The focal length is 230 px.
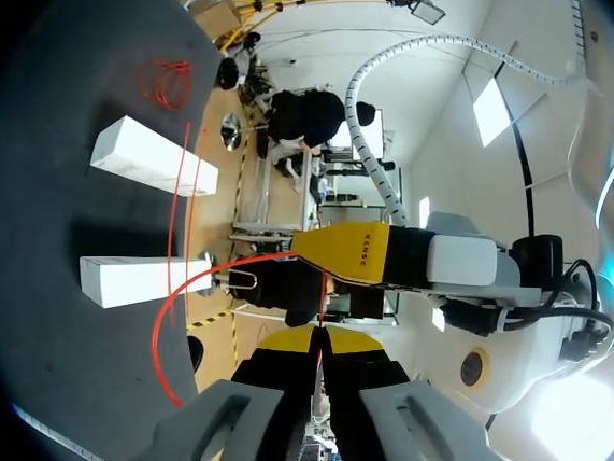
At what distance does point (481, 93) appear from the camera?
5.390 feet

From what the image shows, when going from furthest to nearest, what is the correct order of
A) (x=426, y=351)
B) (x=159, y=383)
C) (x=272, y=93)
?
(x=426, y=351)
(x=272, y=93)
(x=159, y=383)

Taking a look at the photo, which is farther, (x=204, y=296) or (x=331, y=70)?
(x=331, y=70)

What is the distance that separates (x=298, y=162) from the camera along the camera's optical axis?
3.307 meters

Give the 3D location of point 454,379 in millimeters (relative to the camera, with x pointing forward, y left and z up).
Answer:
(2055, -1923, -2015)

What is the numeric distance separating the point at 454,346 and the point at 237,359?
2.802 metres

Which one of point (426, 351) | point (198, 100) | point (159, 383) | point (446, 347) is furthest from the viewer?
point (426, 351)

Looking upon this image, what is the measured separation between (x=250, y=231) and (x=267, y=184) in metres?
0.563

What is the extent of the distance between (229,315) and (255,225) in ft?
3.055

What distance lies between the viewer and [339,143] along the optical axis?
2426mm

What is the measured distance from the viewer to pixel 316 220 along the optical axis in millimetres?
2100

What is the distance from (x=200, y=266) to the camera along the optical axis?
44.5cm

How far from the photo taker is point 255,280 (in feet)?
4.580

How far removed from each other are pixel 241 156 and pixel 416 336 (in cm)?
465.9

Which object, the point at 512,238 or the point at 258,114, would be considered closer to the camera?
the point at 512,238

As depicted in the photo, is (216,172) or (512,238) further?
(512,238)

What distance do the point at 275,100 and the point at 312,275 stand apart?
1333 millimetres

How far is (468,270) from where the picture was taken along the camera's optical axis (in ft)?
0.244

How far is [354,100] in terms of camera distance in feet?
0.495

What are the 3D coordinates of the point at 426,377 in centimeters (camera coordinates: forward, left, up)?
(303.6, -210.0, -267.3)

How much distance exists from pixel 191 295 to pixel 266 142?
197.4cm

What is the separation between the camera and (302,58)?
2.229 m

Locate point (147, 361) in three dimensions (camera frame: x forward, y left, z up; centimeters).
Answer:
(35.5, 36.7, -29.5)
